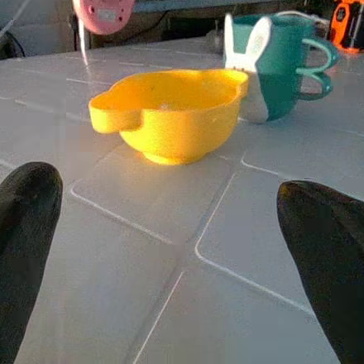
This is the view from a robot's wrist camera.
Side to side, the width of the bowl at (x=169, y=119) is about 0.114 m.
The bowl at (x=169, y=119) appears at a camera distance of 0.236 m.
